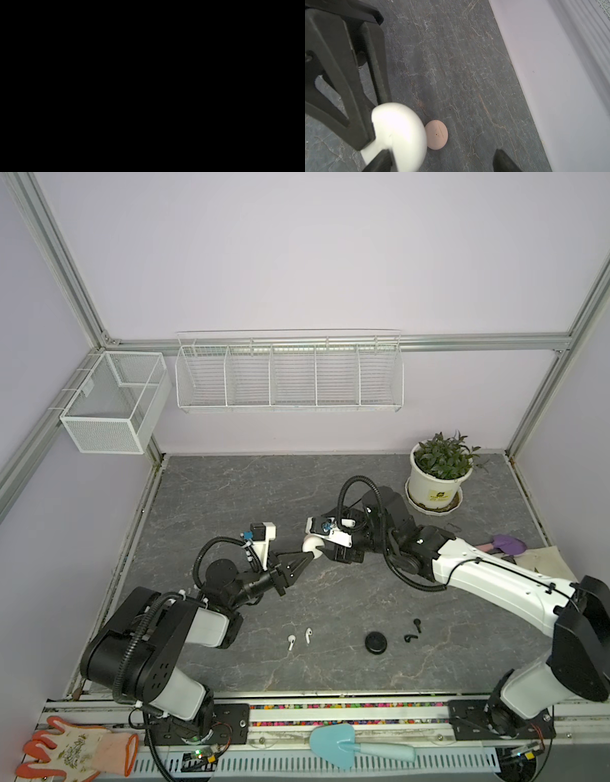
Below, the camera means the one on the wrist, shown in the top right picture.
What distance is the pink case @ (436,134) from the camera at (metres)? Digits only.
0.285
How far should you strafe to line up with the pink case @ (436,134) (metres)? Digits only. Positive means right.
-0.009
